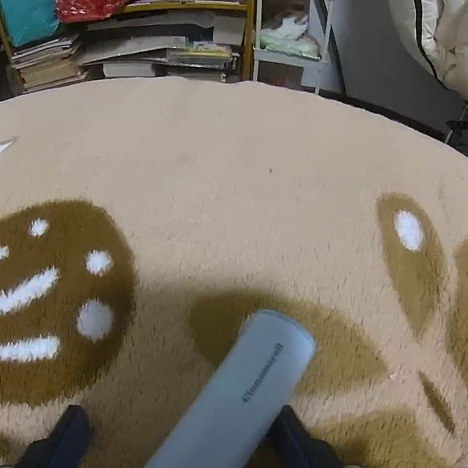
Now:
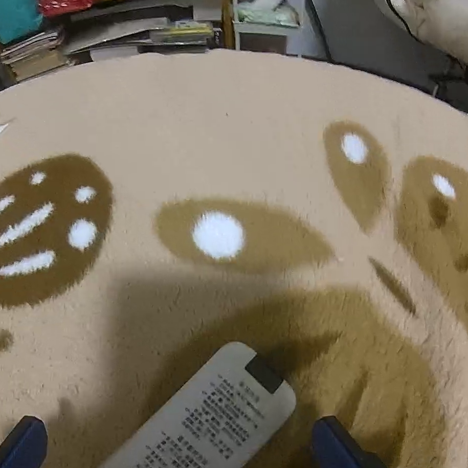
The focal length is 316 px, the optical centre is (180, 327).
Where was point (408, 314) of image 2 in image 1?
[447, 433]
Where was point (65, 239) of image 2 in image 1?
[73, 323]
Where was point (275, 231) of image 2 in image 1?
[328, 341]
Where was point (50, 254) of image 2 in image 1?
[54, 342]
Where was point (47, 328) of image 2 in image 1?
hidden
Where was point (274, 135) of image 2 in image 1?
[325, 206]
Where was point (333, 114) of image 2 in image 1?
[384, 182]
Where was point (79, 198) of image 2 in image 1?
[91, 268]
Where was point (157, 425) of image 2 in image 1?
out of view
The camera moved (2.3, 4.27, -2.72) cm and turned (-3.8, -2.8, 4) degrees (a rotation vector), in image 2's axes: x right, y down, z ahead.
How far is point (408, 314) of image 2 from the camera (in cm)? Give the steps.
Match in image 1: (447, 433)
Lens distortion: too large to triangulate
Depth ≈ 13.2 cm
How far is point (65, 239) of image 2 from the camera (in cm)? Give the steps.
Match in image 1: (73, 323)
Lens distortion: too large to triangulate
Depth ≈ 16.7 cm
